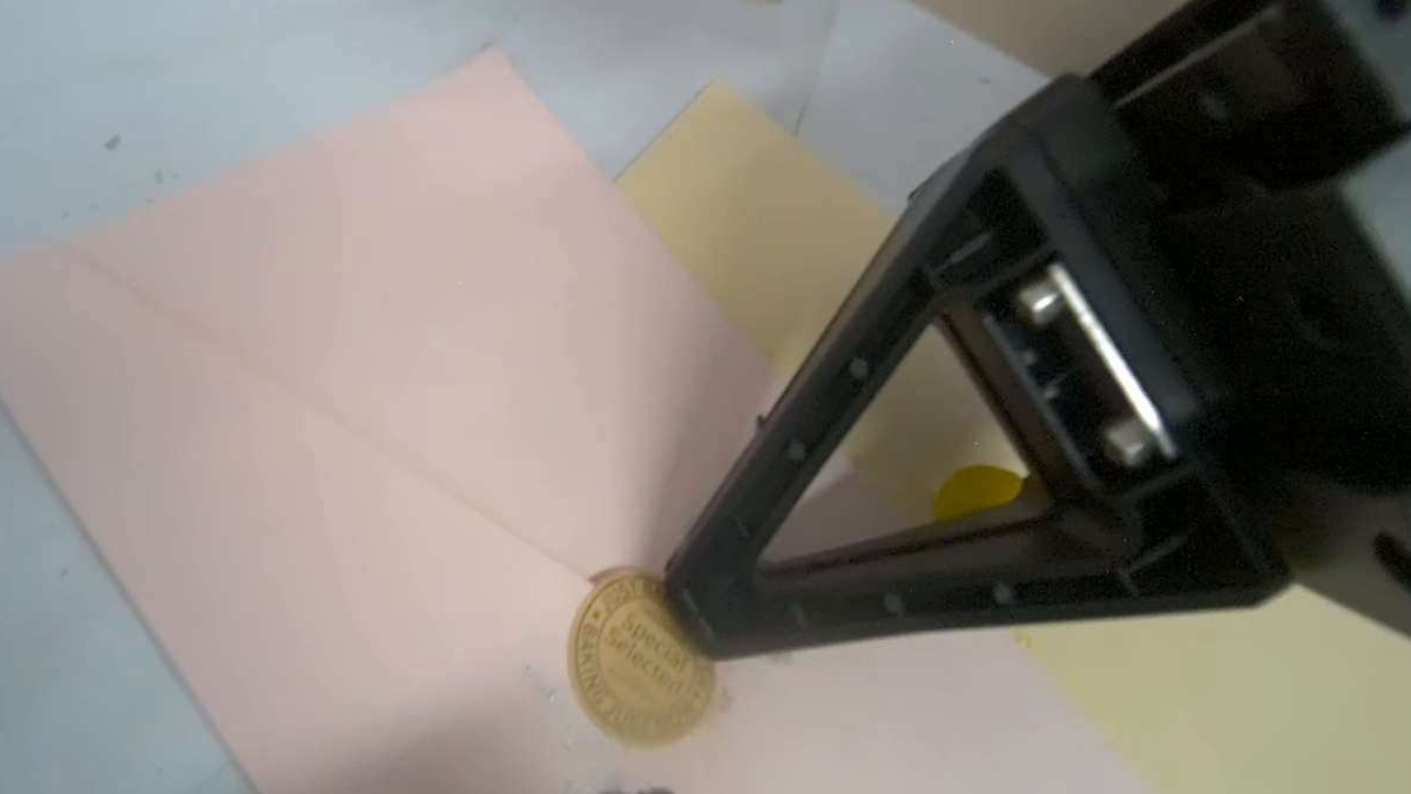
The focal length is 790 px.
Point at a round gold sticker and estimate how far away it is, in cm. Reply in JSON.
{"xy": [641, 674], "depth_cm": 12.8}
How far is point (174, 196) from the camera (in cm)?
14.0
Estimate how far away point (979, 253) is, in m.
0.104
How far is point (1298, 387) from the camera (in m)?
0.087
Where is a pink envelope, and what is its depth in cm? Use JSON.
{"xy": [375, 391], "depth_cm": 13.5}
